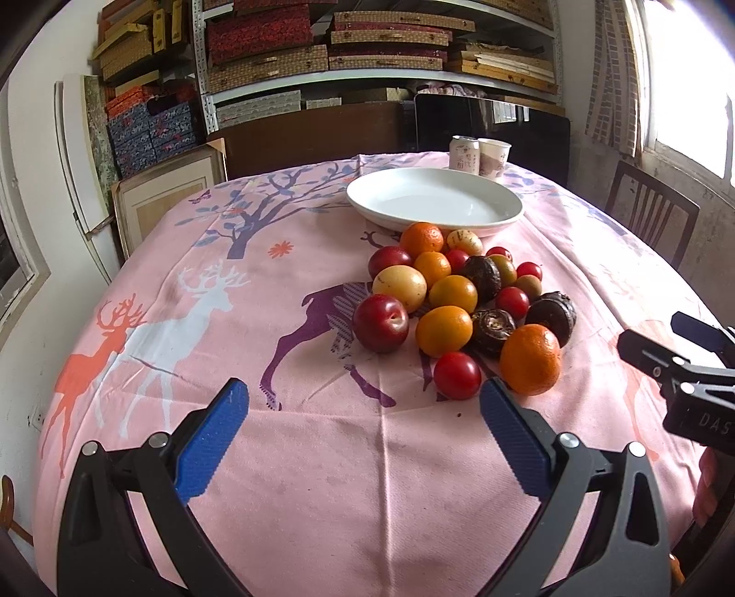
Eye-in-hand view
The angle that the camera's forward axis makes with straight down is 49°.
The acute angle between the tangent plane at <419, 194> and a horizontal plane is 4°.
